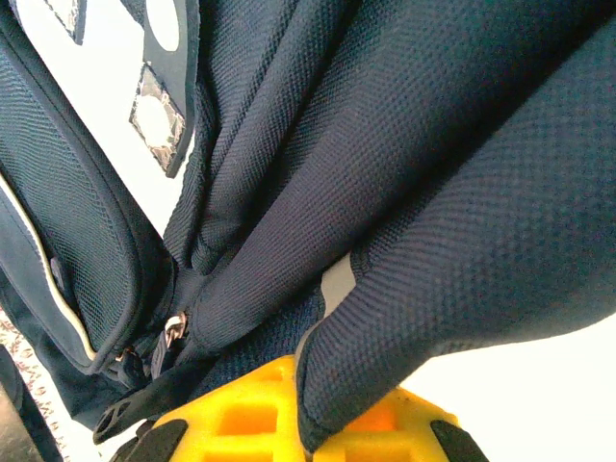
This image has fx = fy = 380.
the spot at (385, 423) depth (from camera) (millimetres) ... 70
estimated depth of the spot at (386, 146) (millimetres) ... 67
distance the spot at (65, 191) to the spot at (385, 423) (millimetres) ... 168
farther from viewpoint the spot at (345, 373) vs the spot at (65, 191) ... spot at (65, 191)
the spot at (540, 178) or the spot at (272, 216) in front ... spot at (540, 178)
